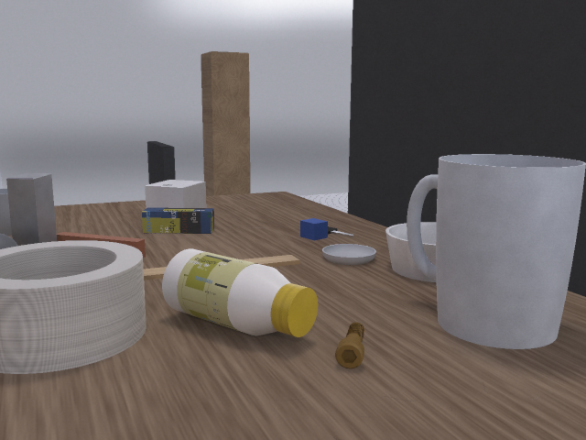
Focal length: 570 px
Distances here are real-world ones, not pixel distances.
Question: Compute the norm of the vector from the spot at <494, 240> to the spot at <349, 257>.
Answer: 196mm

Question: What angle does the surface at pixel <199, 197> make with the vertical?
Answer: 0°

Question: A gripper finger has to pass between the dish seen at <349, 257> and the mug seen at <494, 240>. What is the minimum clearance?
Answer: 95mm

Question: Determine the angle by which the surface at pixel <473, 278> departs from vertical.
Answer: 4°

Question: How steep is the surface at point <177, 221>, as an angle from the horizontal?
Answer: 90°

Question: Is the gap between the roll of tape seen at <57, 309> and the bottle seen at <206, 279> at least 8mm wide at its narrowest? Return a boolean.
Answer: True

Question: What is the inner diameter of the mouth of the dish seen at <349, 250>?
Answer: 48mm

